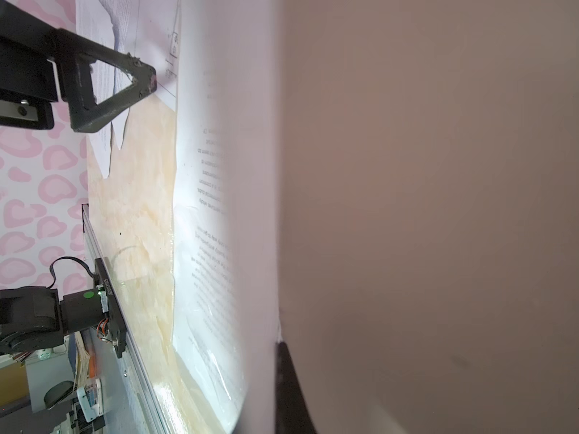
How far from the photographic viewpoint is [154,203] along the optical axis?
23.6cm

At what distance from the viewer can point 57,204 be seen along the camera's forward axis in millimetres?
574

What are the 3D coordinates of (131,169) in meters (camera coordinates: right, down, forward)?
(-0.192, -0.054, 0.282)

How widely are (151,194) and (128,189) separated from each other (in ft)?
0.29

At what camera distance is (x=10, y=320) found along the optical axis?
31.9 cm

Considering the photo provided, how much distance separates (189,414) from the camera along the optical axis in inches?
8.67

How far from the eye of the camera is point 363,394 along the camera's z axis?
0.318 feet

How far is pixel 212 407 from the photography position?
0.610 feet

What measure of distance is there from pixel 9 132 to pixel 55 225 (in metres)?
0.22

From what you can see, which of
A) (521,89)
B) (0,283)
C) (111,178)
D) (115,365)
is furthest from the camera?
(0,283)

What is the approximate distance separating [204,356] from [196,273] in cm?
6.2

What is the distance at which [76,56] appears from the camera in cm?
17.0

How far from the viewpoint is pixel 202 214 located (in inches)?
6.59

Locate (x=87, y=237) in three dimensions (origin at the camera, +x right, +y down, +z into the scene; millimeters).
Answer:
(-515, 50, 584)

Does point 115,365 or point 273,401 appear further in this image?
point 115,365

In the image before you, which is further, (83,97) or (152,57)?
(152,57)

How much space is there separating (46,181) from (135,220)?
471mm

